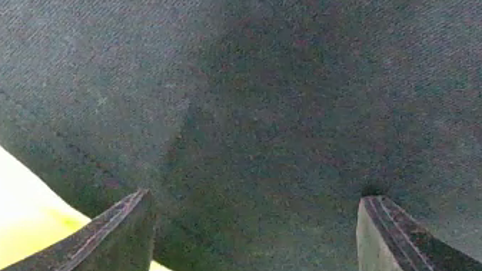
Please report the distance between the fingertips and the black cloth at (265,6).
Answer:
5.4 centimetres
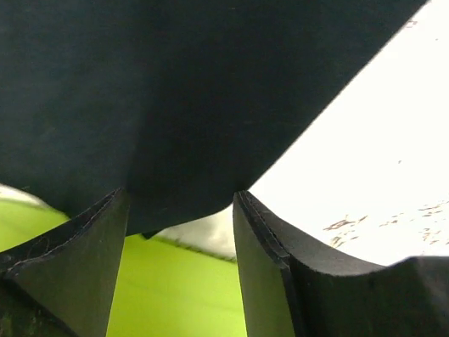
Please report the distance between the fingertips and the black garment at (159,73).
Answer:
5.6 centimetres
